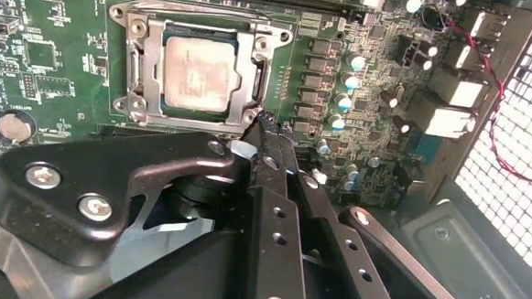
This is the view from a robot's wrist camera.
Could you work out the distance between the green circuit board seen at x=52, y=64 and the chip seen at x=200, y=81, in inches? The distance is about 3.5 in.
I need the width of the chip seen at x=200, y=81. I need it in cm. 4.4 cm wide.
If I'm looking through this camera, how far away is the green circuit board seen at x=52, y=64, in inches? Looks like 8.4 in.
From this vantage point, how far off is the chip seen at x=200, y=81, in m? Somewhere near 0.214 m.
